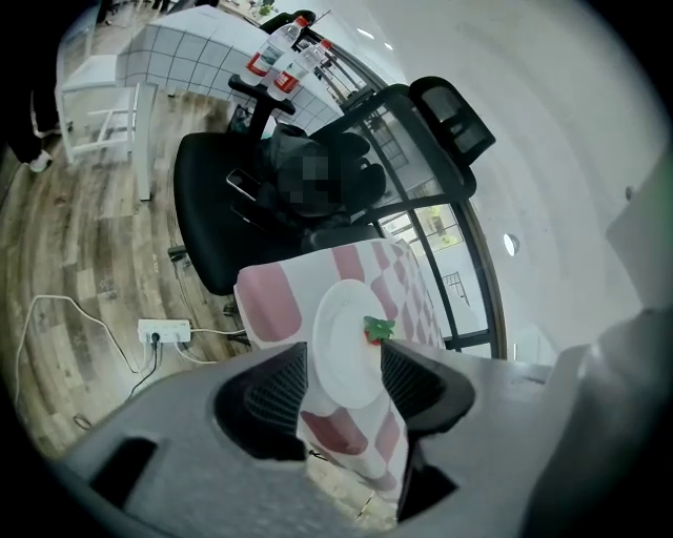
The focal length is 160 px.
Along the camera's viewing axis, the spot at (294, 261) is 7 inches out.
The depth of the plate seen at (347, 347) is 7 inches.
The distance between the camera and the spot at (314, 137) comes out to 22 inches.
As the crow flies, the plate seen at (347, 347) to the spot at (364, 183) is 22 inches.
